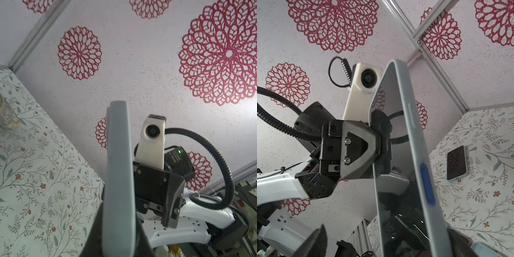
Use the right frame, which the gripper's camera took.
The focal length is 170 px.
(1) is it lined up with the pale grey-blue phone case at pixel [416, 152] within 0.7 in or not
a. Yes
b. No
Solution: b
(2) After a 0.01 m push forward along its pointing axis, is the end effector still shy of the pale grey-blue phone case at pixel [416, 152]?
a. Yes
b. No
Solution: a
